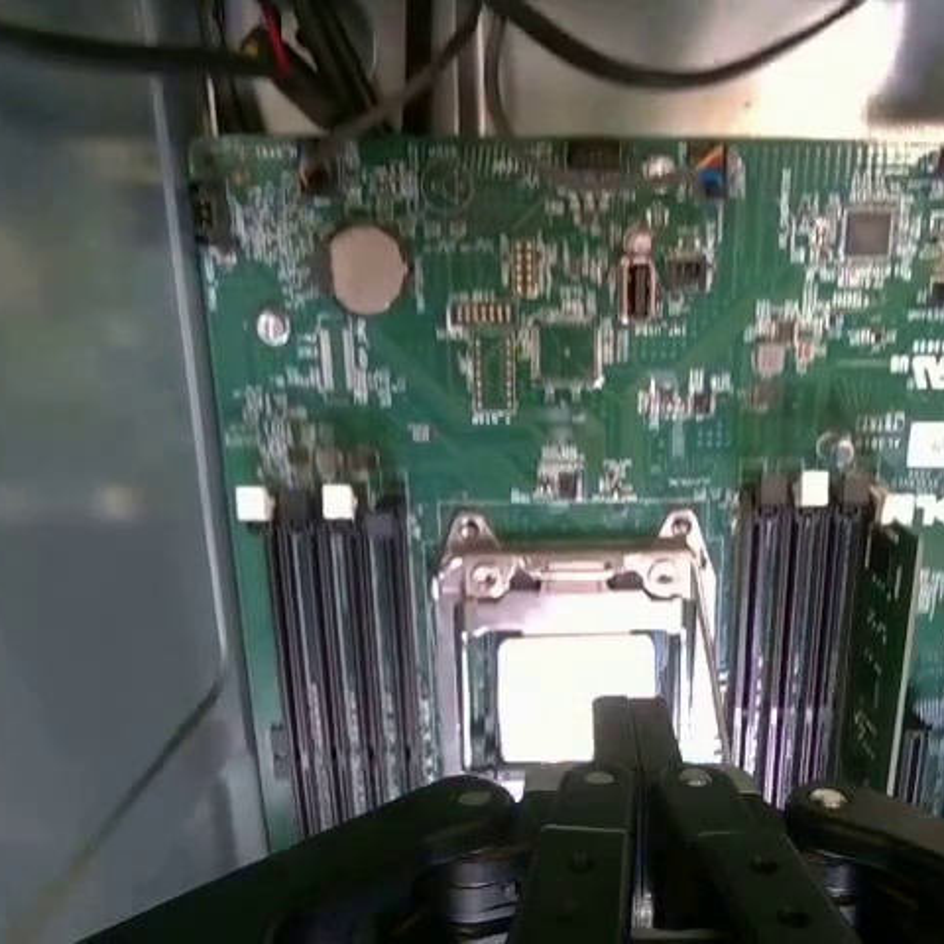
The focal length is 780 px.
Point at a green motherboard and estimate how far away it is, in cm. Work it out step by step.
Position in the image: (522, 353)
Edges: (695, 143), (702, 744)
Span in pixels = √((702 − 695)² + (744 − 143)²) = 601 px
Physical span ≈ 16.1 cm
Distance from the camera = focal length × physical span ÷ span in pixels = 780 × 16.1 ÷ 601 = 20.9 cm
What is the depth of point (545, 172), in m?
0.18
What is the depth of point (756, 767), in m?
0.23
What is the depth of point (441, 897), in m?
0.09
